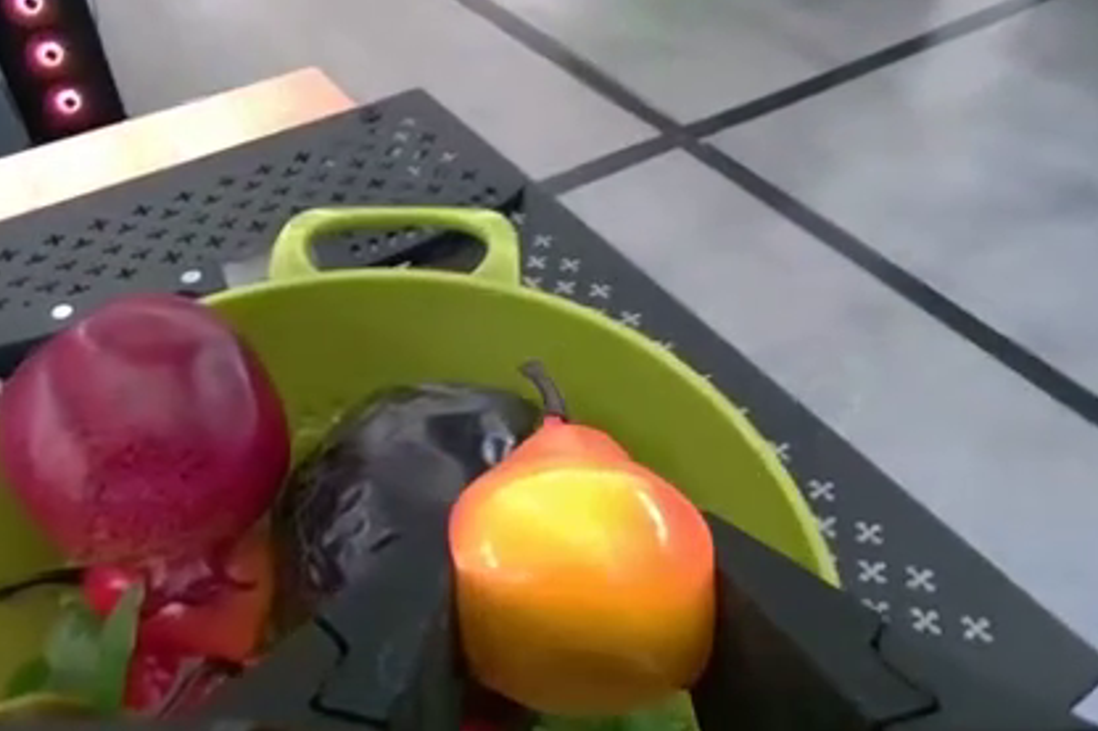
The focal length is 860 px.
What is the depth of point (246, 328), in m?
0.177
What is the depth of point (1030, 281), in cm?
178.5
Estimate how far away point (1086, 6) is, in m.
2.655
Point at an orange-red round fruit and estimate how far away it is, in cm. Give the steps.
Pixel: (581, 542)
Endpoints: (583, 460), (583, 713)
Span in the image = 713 − 460 = 253 px
True span ≈ 2.7 cm
Distance from the camera = focal length × true span / span in the image = 860 × 2.7 / 253 = 9.2 cm
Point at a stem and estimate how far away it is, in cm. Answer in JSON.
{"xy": [534, 370], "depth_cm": 17.6}
